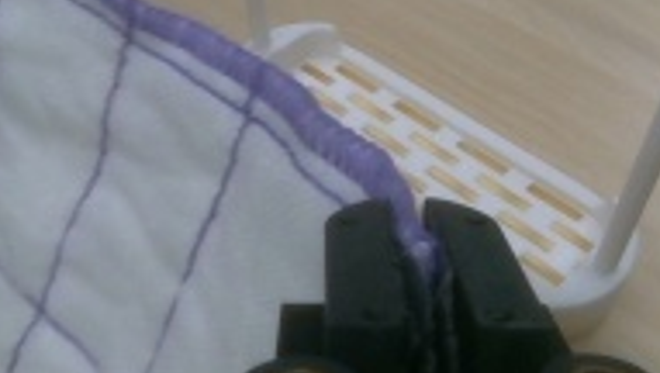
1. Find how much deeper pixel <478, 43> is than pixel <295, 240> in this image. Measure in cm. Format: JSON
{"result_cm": 20.8}
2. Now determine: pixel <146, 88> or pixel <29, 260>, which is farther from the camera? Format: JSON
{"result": "pixel <29, 260>"}
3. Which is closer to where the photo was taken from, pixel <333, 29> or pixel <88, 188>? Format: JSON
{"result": "pixel <88, 188>"}
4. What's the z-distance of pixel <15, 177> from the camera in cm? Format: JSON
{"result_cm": 19.7}
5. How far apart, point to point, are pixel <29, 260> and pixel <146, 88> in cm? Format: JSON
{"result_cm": 6.2}
